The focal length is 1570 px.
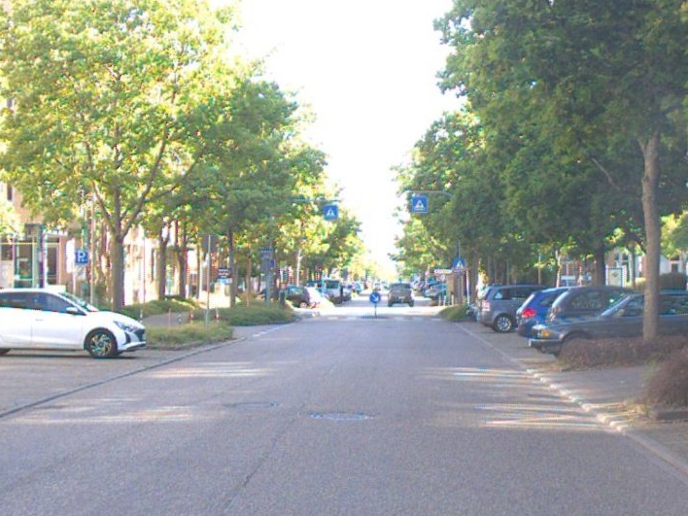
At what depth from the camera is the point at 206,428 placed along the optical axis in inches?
694

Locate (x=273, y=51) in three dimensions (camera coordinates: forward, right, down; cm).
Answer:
(4172, -184, -517)

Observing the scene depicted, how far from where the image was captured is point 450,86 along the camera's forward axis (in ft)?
104

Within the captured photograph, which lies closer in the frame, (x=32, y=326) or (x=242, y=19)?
(x=32, y=326)

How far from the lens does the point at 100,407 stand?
21135mm

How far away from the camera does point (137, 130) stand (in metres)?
39.5

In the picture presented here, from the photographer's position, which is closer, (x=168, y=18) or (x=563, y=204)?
(x=168, y=18)

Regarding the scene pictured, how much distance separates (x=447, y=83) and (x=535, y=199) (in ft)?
61.5

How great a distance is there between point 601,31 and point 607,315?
10355 millimetres

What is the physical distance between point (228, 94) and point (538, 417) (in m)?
22.9

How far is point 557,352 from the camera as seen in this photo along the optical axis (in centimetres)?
3190

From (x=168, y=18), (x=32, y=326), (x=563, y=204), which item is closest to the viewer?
(x=32, y=326)

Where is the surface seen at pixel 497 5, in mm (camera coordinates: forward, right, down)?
(19440, 1908, -2990)

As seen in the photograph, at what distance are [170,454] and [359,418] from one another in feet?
14.8

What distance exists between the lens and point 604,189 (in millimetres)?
49561

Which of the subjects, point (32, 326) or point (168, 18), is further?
point (168, 18)

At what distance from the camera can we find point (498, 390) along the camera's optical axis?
2459 centimetres

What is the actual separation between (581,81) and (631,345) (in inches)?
297

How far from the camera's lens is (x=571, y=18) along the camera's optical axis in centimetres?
2133

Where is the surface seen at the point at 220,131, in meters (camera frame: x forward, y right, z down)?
(40.28, -3.14, -3.05)

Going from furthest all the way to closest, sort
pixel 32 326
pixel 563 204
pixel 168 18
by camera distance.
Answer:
1. pixel 563 204
2. pixel 168 18
3. pixel 32 326

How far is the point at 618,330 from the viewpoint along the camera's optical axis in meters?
31.8

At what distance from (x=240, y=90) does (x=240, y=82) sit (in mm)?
628
